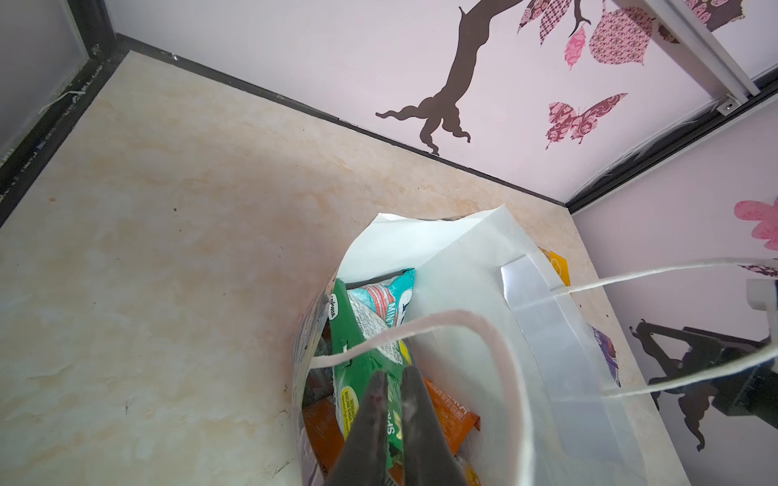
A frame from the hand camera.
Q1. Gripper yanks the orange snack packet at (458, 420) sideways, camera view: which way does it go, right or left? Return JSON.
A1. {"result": "left"}

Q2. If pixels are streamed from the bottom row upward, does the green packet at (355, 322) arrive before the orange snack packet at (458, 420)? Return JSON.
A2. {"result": "no"}

